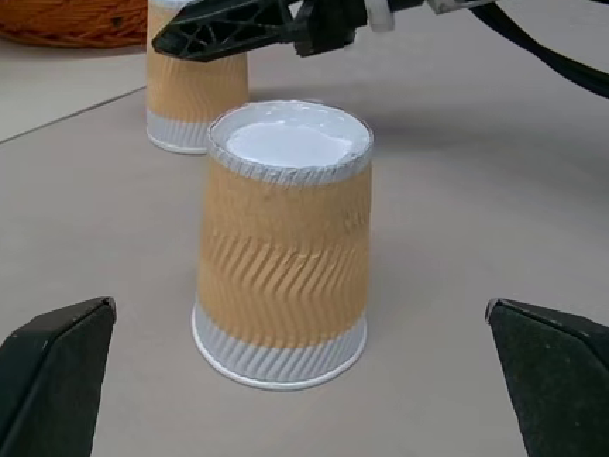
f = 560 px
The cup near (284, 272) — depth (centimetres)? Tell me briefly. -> The estimated depth of the cup near (284, 272) from the camera is 18.6 cm.
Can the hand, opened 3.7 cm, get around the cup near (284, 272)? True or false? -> False.
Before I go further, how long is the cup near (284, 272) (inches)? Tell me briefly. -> The true length of the cup near (284, 272), not its pixel size, is 4.1 in.
